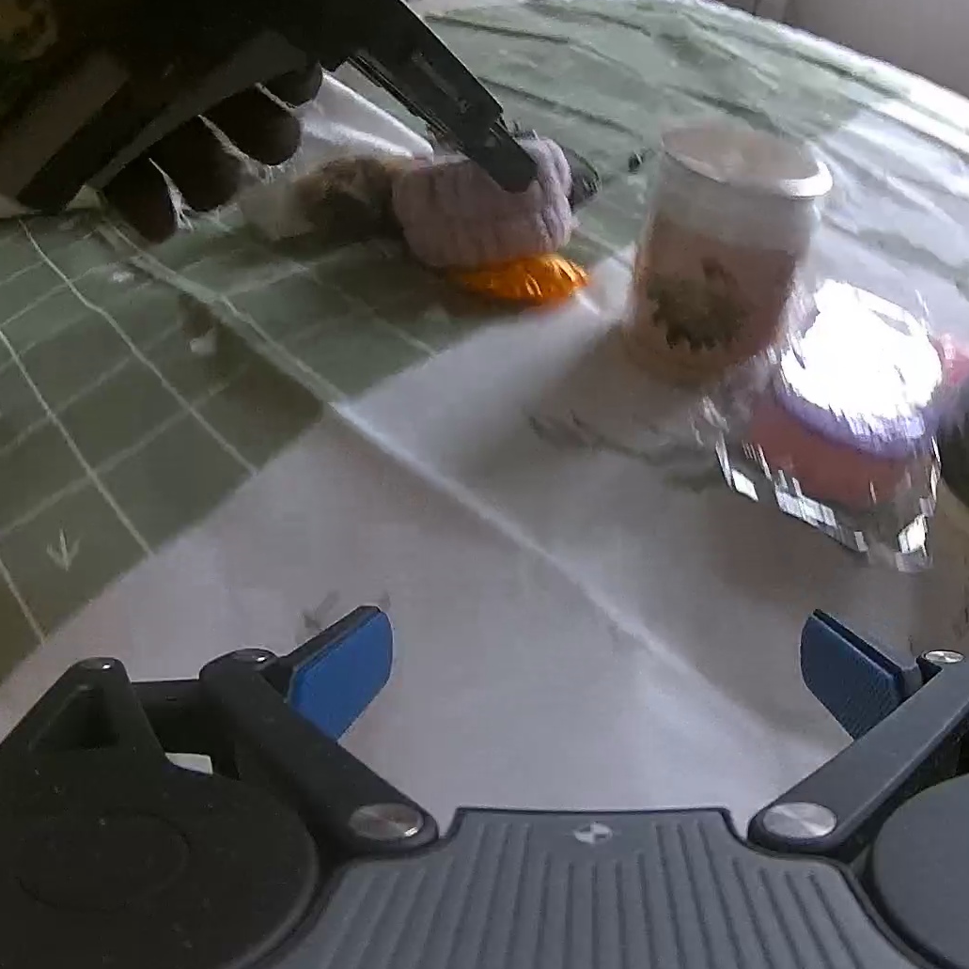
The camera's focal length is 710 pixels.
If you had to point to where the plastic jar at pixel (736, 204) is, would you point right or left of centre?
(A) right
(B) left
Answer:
A
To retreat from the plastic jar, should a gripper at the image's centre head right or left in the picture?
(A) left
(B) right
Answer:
A
